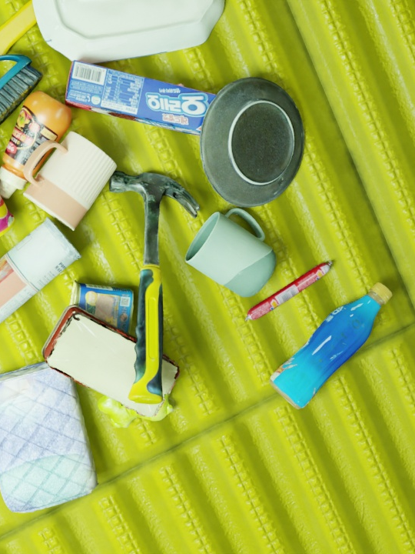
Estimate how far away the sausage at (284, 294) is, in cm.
103.7
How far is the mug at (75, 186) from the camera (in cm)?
93.2
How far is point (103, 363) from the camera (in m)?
0.887
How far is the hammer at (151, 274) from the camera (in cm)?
92.6
